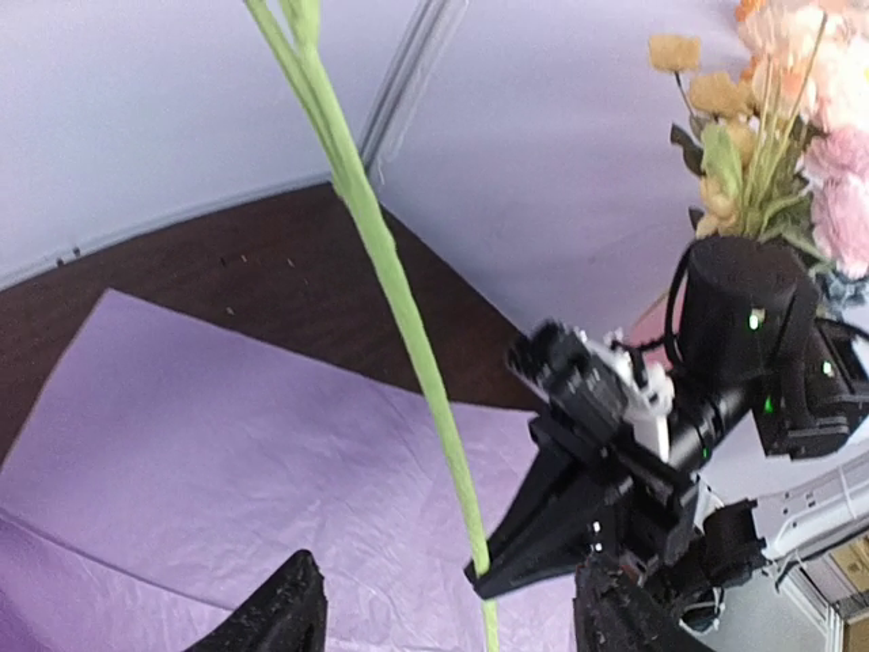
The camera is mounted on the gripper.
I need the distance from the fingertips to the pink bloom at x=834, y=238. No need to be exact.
340 millimetres
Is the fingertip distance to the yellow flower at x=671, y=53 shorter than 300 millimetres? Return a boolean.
false
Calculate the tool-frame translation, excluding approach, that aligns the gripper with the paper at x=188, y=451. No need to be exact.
left: 226 millimetres, down: 143 millimetres
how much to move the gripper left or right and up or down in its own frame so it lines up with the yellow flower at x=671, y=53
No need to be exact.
right: 201 millimetres, up: 190 millimetres
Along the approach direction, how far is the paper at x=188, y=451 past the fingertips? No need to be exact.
209 millimetres
